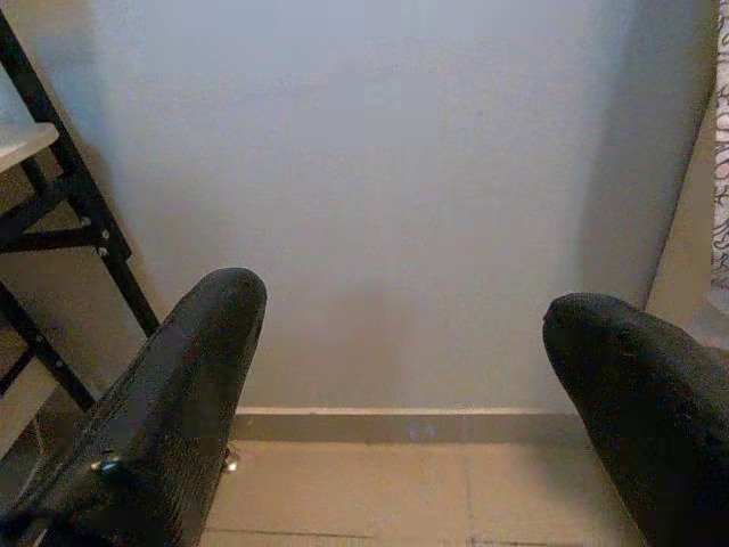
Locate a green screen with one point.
not in frame
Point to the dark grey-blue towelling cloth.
no dark grey-blue towelling cloth in view
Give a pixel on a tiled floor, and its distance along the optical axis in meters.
(376,490), 0.837 metres
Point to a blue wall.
(387,194)
